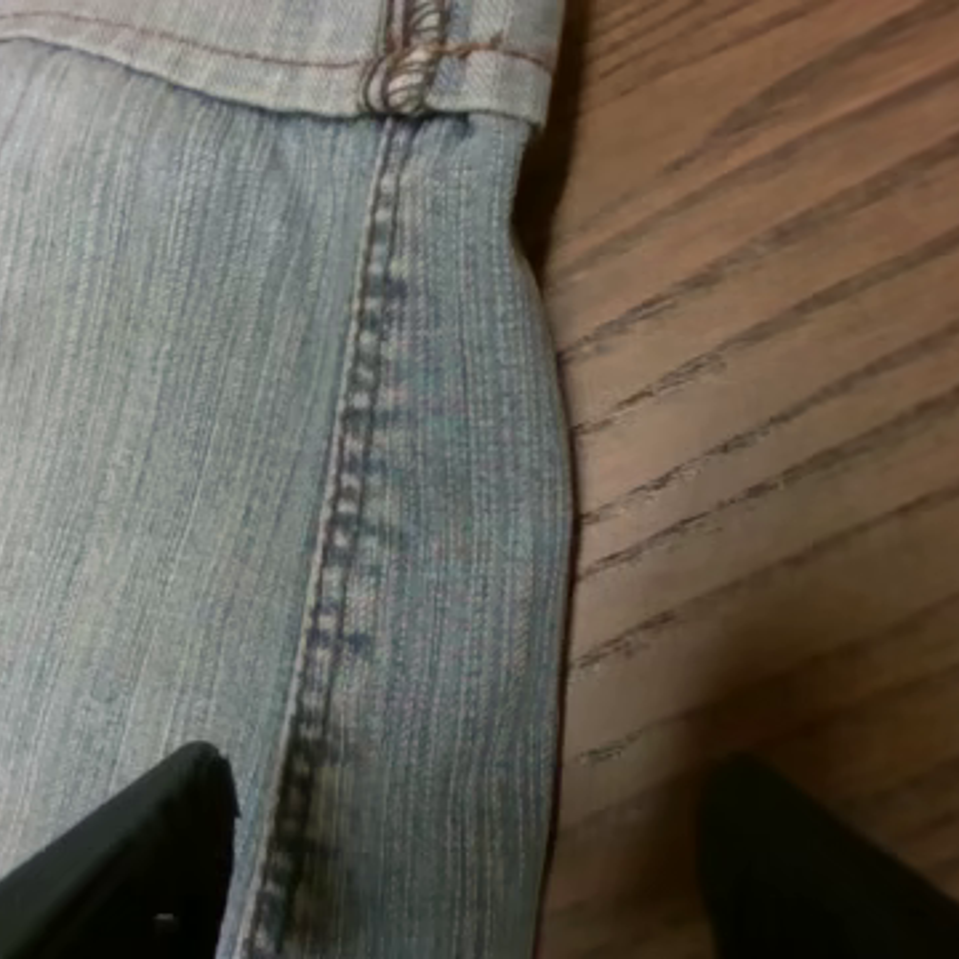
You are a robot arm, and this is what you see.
finger alignment to the waistband - 21 millimetres left, then 75 millimetres up
the waistband approach depth from fingertips - 81 millimetres
fingertip distance (the denim at [94, 483]) - 73 millimetres
